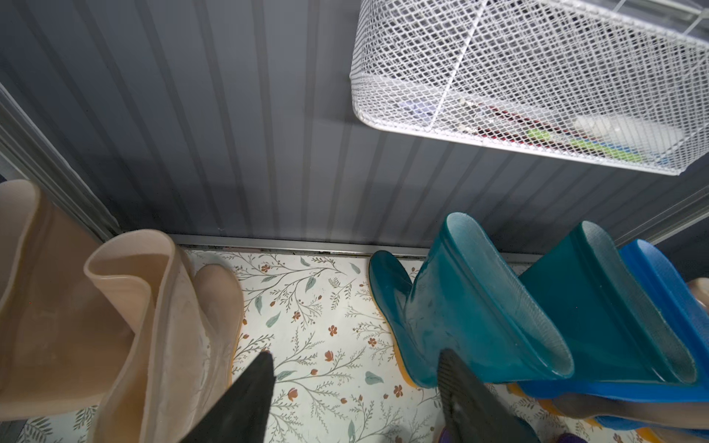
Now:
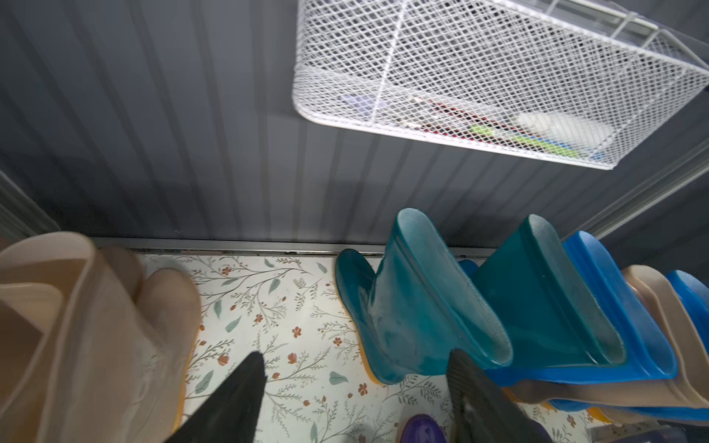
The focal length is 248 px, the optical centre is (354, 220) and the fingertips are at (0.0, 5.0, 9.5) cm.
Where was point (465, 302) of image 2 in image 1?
[517, 310]
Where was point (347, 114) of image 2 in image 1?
[407, 119]
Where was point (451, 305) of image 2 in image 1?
[506, 312]
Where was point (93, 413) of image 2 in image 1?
[174, 396]
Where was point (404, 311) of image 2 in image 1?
[448, 315]
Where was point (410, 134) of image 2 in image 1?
[467, 139]
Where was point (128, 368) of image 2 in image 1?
[195, 357]
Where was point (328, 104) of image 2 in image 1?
[390, 110]
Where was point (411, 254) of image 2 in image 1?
[462, 259]
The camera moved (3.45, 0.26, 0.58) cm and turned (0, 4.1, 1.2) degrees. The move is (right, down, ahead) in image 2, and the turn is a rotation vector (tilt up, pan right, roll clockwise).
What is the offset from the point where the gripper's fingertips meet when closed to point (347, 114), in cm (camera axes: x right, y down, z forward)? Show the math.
Match in image 1: (407, 119)
Lens distortion: small
Corrected for the turn = (407, 119) rotated by (0, -4.1, -1.2) degrees = (387, 119)
Parallax in x = 387 − 347 = 40 px
Pixels from centre = 387 − 354 = 33 px
Depth = (focal length × move right − pixels from centre × move ahead) ÷ parallax = (248 × 3.45 − 33 × 0.58) ÷ 40 = (855.6 − 19.14) ÷ 40 = 836.46 ÷ 40 = 20.9 cm
Right of the camera ≈ -0.6 cm
Down from the camera ≈ -8.4 cm
From the fingertips = (right, down, depth) − fingertips = (-0.6, -8.4, 20.9) − (0.0, 5.0, 9.5) = (-0.6, -13.4, 11.4) cm
Between the fingers? no
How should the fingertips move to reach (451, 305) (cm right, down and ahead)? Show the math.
Match in image 1: (506, 312)
Lens distortion: small
Corrected for the turn = (506, 312) rotated by (0, -4.1, -1.2) degrees = (484, 305)
Parallax in x = 484 − 451 = 33 px
Pixels from centre = 484 − 354 = 130 px
Depth = (focal length × move right − pixels from centre × move ahead) ÷ parallax = (248 × 3.45 − 130 × 0.58) ÷ 33 = (855.6 − 75.4) ÷ 33 = 780.2 ÷ 33 = 23.6 cm
Right of the camera ≈ 9.3 cm
Down from the camera ≈ 7.6 cm
From the fingertips = (right, down, depth) − fingertips = (9.3, 7.6, 23.6) − (0.0, 5.0, 9.5) = (9.3, 2.6, 14.1) cm
Between the fingers? no
